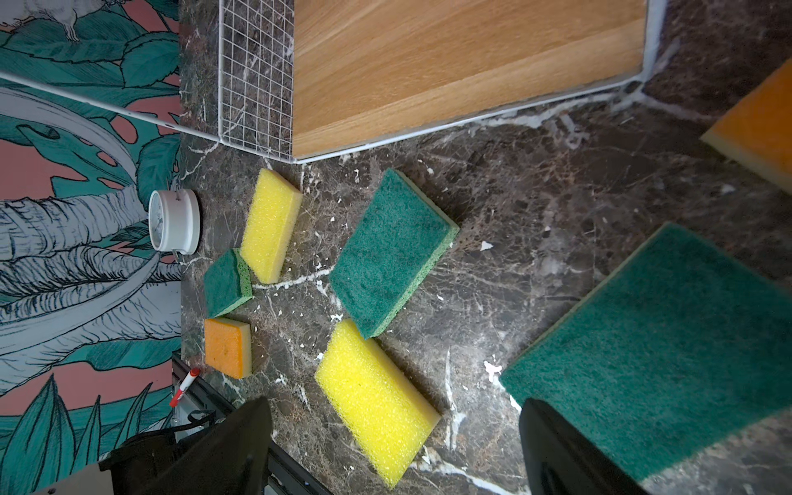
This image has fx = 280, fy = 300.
Question: Depth-wise, which is further back, the dark green sponge at 661,366 or the small orange sponge at 227,334?
Answer: small orange sponge

Question: Longest side of the yellow sponge at 389,416 — how long in meters? Leave out the unit.
Answer: 0.112

Question: Distance of the small green sponge at 402,236 from the lens in meters? Leave out the unit.
Answer: 0.212

